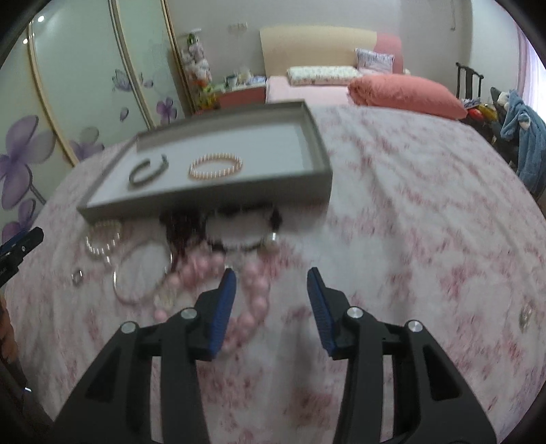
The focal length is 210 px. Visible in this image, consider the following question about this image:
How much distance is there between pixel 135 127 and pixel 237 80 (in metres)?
1.08

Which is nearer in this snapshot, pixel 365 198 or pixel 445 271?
pixel 445 271

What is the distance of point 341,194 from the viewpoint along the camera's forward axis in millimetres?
194

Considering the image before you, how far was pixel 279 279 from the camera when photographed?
0.15 m

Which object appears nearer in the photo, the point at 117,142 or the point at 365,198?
the point at 365,198

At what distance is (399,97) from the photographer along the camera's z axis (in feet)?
2.66

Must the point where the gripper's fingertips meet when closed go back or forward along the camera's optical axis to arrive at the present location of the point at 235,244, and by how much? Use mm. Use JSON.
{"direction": "forward", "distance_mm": 43}

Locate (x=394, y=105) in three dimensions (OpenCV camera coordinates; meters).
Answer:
(0.655, -0.627, 0.846)

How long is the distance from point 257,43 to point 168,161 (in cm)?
207.9

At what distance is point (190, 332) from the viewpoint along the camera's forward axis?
69 millimetres

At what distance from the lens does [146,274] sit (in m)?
0.16

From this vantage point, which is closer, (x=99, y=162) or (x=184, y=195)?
(x=184, y=195)

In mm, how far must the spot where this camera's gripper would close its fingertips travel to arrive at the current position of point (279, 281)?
18

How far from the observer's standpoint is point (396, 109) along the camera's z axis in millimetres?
863

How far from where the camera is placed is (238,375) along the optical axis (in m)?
0.10

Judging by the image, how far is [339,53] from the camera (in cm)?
148.3

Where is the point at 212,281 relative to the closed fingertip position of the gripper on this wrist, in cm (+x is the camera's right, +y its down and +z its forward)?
(-4.7, 0.8, 2.2)

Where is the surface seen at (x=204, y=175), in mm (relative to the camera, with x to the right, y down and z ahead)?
(-80, -57, 236)

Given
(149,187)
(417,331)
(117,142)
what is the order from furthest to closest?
(117,142)
(149,187)
(417,331)

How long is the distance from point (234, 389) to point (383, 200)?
199mm

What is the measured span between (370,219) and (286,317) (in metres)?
0.11

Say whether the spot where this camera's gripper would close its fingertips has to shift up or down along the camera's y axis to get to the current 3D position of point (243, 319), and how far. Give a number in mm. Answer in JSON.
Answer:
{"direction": "down", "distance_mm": 27}

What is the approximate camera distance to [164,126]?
32.4 centimetres

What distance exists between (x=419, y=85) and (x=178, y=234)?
4.520 feet

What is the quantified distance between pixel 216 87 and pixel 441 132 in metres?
2.08

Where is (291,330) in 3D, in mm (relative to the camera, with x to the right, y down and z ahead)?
(12, 69, 122)

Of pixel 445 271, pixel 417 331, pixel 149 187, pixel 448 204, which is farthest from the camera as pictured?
pixel 149 187
